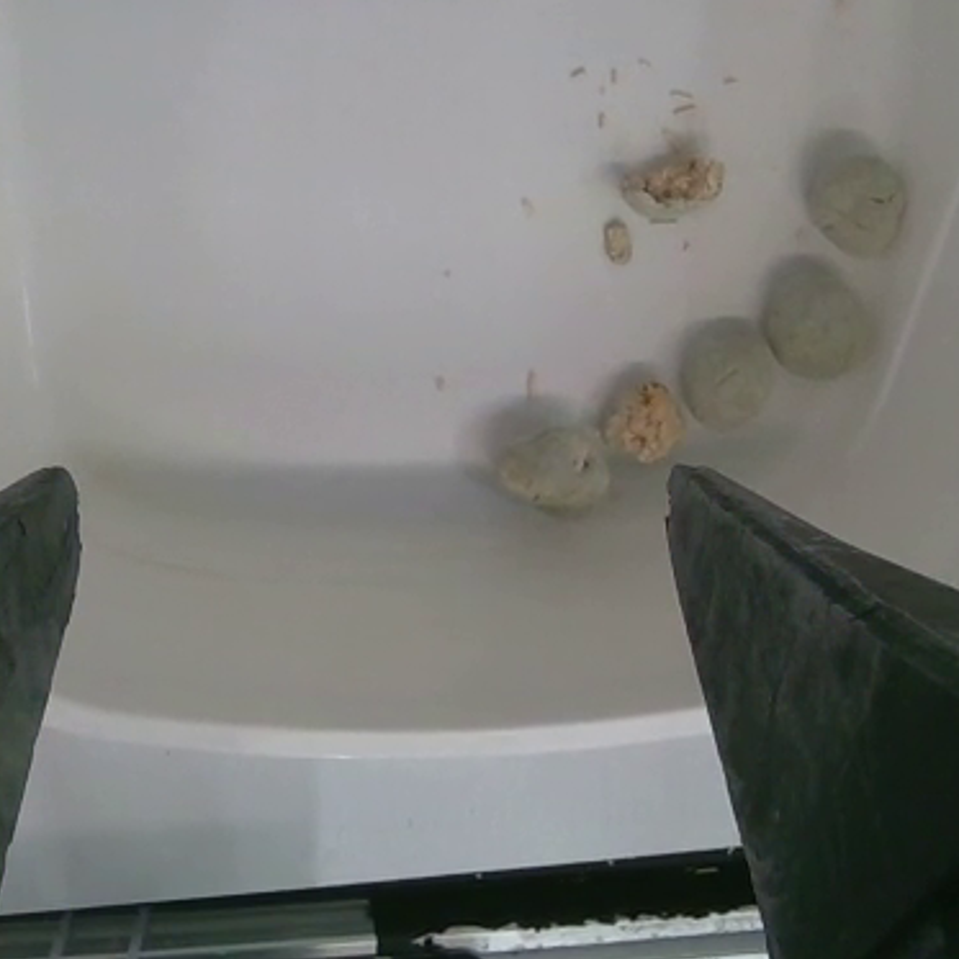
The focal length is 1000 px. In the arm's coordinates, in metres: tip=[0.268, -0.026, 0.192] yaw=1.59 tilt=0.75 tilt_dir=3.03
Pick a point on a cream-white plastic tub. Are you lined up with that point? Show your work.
Cream-white plastic tub: pixel (219, 86)
Going straight down, the gripper lands at: (310, 352)
Gap right in the picture ≈ -0.027 m
Gap up in the picture ≈ 0.083 m
Picture right, in the arm's axes = (cos(yaw), sin(yaw)) = (cos(1.59), sin(1.59)) = (-0.019, 1.000)
Picture up, in the arm's axes = (-sin(yaw), cos(yaw)) = (-1.000, -0.019)
Move = gap right · picture right + gap up · picture up = -0.027 · (-0.019, 1.000) + 0.083 · (-1.000, -0.019) = (-0.082, -0.029) m
Goal = tip + move = (0.268, -0.026) + (-0.082, -0.029) = (0.186, -0.055) m
Length of the move = √((-0.082)² + (-0.029)²) = 0.087 m
Lined up (within 0.02 m)? 0.087 ≥ 0.02, so no
